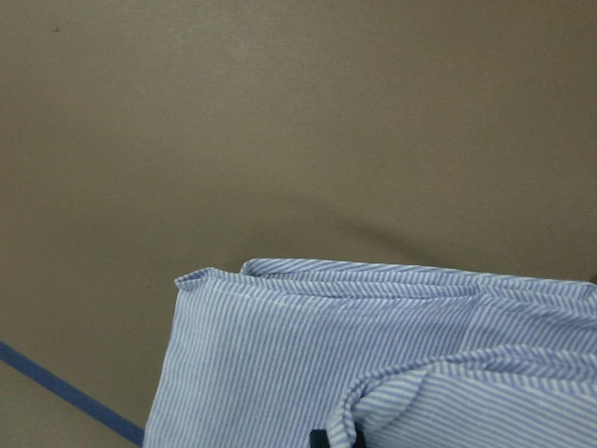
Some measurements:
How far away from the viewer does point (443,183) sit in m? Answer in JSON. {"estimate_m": 0.206}
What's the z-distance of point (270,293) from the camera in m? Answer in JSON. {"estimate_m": 0.221}
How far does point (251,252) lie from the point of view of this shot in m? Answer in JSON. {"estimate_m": 0.224}
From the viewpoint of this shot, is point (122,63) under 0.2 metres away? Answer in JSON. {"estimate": false}
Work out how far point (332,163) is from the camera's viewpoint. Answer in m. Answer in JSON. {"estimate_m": 0.217}
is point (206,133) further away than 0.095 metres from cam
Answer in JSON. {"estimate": true}
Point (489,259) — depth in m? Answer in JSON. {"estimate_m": 0.203}
